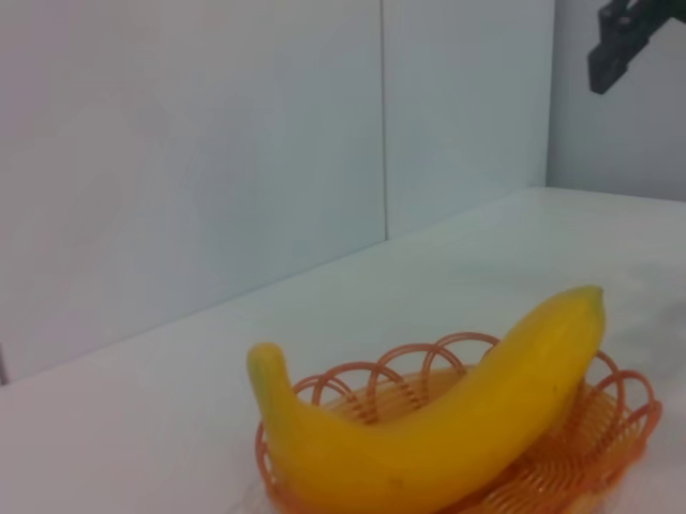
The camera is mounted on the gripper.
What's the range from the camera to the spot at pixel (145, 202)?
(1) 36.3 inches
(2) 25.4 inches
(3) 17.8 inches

(3) 17.8 inches

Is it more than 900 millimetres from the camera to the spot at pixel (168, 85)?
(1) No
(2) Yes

(1) No

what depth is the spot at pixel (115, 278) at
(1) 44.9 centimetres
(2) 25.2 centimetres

(1) 44.9 centimetres

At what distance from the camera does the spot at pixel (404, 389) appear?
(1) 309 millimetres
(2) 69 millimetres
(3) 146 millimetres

(1) 309 millimetres

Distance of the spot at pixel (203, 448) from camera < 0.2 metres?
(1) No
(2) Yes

(1) No

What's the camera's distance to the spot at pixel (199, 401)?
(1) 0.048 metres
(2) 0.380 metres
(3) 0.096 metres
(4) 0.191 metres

(2) 0.380 metres

